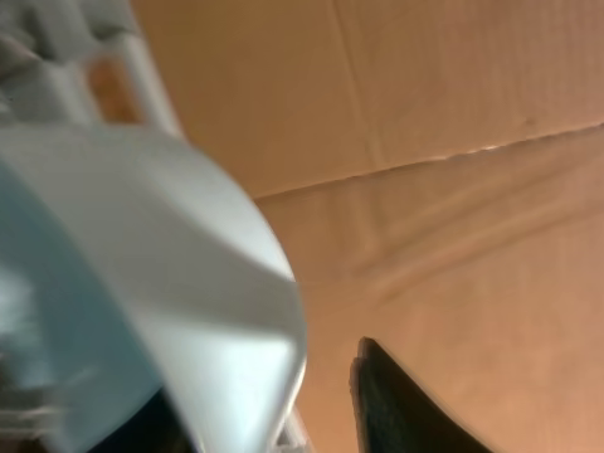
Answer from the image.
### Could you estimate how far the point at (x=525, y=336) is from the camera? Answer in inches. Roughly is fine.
13 in

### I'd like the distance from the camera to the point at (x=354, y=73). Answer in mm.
265 mm

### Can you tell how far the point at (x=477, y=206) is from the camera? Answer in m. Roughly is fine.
0.29 m

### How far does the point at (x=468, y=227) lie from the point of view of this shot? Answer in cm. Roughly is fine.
29 cm

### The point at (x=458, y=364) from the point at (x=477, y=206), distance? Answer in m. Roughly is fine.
0.15 m

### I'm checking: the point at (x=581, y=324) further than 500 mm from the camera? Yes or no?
no

